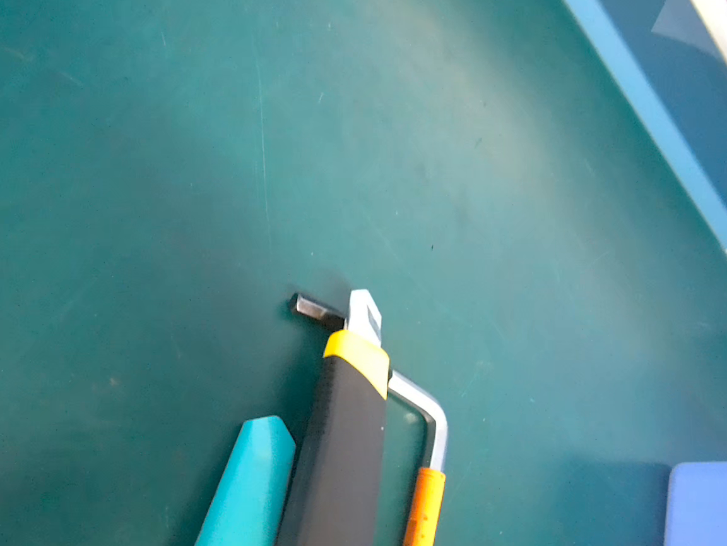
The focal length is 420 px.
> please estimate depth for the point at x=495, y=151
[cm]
Around 30 cm
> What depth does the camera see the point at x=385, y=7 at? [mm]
Around 274 mm
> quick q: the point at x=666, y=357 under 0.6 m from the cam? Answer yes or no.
Yes
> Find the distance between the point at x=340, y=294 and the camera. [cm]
Around 19 cm
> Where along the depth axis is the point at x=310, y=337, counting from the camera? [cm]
Around 18 cm
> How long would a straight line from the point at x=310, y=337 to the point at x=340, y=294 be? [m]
Around 0.03 m
